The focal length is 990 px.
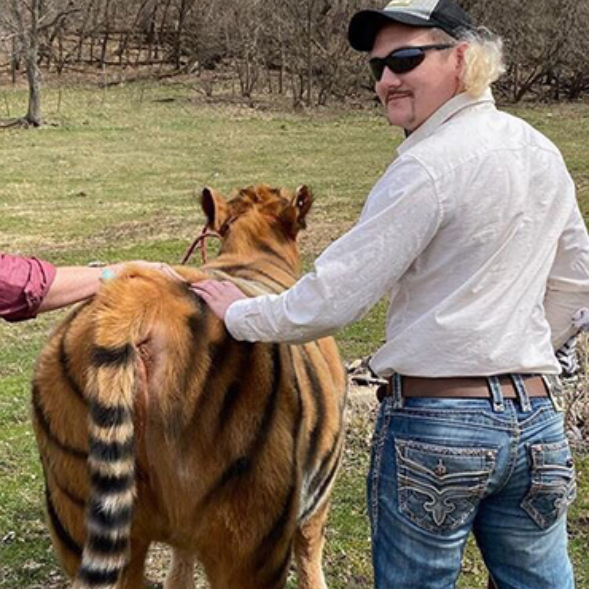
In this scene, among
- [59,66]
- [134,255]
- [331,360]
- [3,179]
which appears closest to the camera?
[331,360]

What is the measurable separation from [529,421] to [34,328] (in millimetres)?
9870

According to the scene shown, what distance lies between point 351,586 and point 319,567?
636 millimetres

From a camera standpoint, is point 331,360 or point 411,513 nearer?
point 411,513

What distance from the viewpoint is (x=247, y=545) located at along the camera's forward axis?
3.33 m

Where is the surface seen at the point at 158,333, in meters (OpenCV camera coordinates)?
(-0.44, 0.13, 3.18)

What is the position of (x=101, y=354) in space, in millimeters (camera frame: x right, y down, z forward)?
(-595, 183, 3014)

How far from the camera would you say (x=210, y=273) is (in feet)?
12.7

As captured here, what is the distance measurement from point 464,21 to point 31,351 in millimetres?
8970

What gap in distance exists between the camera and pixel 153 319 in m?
3.19

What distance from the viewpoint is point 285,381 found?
351cm

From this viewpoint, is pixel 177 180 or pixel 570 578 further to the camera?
pixel 177 180

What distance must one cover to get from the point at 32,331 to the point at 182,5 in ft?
148

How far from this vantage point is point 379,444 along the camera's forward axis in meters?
3.09

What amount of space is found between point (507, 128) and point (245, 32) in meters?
45.8

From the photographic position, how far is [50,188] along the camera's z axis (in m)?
23.6

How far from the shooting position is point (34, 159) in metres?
28.5

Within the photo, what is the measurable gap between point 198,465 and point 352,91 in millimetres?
43618

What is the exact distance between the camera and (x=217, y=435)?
325cm

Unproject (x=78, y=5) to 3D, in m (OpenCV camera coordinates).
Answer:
(-11.12, -14.83, 51.26)

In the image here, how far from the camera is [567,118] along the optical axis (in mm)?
41257

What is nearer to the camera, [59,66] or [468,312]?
[468,312]

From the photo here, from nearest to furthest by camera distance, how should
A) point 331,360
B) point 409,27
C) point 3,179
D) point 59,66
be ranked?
point 409,27 → point 331,360 → point 3,179 → point 59,66
